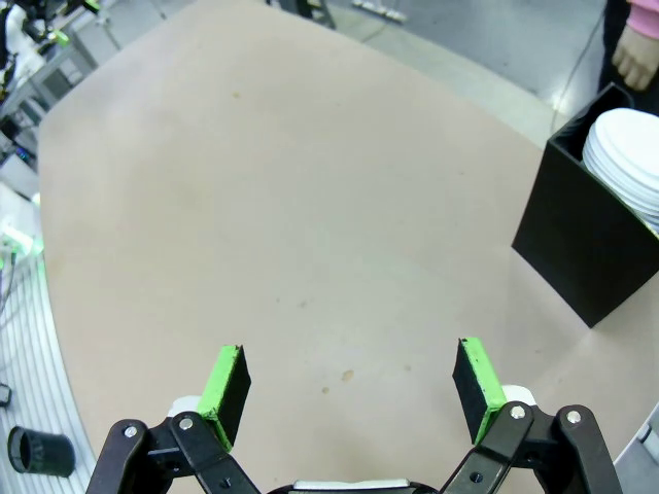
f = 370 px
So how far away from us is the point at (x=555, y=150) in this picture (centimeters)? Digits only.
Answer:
20.2
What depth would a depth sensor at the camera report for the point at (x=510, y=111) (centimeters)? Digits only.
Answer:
148.0
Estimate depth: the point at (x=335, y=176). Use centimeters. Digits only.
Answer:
40.6
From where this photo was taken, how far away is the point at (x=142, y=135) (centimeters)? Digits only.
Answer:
54.4
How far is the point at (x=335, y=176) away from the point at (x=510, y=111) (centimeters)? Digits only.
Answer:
145.9
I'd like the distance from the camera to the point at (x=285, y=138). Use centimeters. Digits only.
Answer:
45.2
